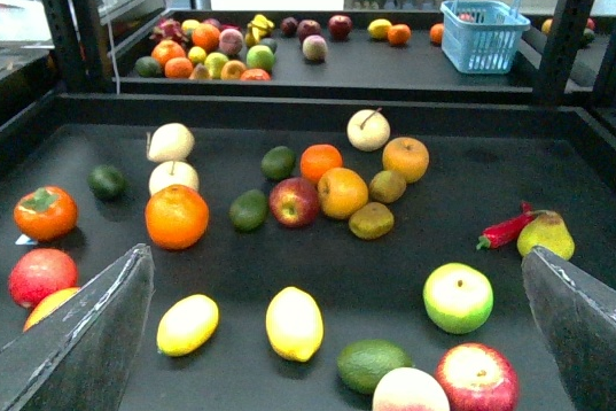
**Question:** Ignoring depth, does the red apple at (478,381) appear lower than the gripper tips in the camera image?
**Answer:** Yes.

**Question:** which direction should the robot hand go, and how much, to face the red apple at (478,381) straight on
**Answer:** 6.9 inches to the right and 13.8 inches down.

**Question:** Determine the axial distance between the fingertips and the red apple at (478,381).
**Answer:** 8.2 inches.

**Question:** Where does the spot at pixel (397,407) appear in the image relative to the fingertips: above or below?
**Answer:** Below.

